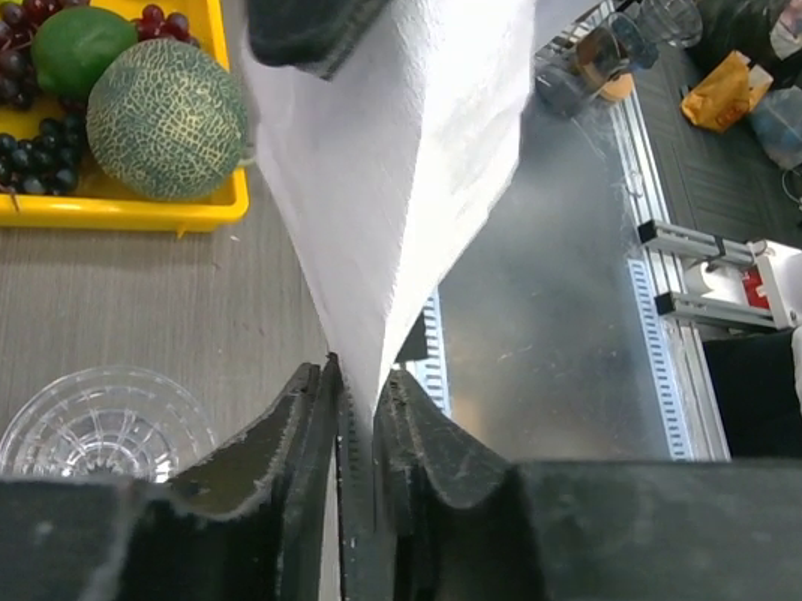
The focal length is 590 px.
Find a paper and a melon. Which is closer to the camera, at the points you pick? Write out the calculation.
Paper: pixel (389, 159), depth ≈ 10.8 cm
Melon: pixel (165, 108), depth ≈ 40.3 cm
Comparison: 10.8 < 40.3
Answer: paper
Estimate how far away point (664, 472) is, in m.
0.035
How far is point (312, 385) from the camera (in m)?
0.122
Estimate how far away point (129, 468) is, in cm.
44.9
